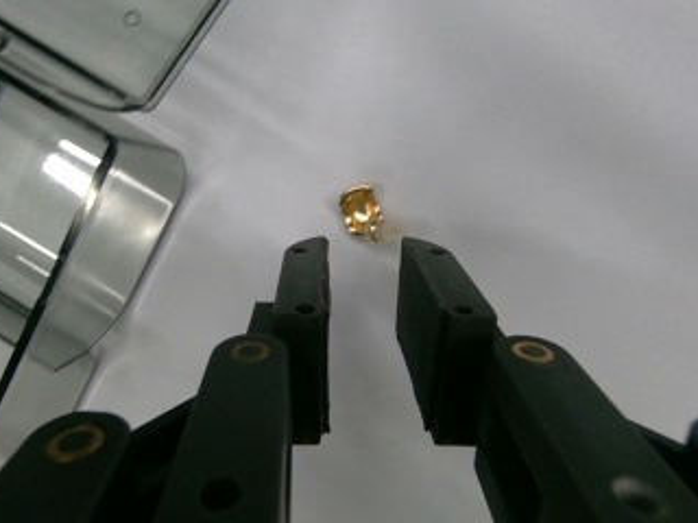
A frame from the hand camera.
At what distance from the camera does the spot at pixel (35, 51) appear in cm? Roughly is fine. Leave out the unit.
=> 9
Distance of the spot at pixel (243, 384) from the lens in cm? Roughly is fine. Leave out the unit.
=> 6
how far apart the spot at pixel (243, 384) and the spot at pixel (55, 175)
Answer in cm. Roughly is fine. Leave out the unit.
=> 11
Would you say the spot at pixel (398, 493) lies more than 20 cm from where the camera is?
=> no
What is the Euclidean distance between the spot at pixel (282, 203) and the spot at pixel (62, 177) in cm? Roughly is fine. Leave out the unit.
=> 6
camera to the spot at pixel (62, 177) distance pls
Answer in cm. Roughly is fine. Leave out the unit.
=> 13
